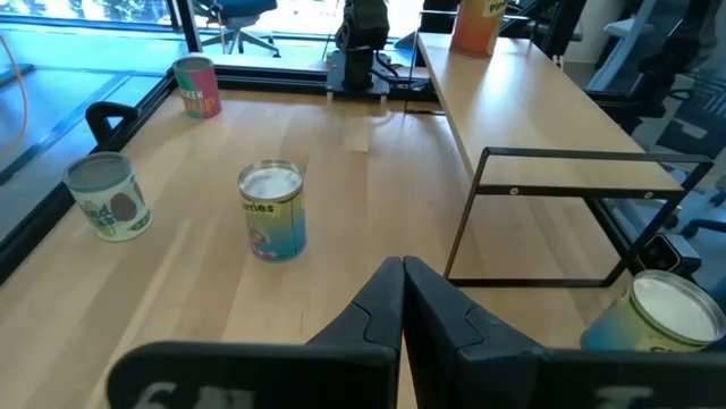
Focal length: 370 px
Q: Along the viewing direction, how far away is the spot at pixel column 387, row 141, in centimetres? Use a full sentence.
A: From the viewpoint of this photo, the spot at pixel column 387, row 141 is 63.6 centimetres away.
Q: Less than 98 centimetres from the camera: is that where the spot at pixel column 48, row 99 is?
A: no
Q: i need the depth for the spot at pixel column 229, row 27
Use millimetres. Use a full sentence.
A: From the lens, the spot at pixel column 229, row 27 is about 2749 millimetres away.
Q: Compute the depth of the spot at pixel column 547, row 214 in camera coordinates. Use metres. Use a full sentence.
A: The camera sees the spot at pixel column 547, row 214 at a depth of 0.525 metres.
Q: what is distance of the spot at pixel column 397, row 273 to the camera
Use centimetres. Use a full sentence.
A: Relative to the camera, the spot at pixel column 397, row 273 sits at a depth of 9.2 centimetres.
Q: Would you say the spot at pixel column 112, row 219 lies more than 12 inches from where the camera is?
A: yes
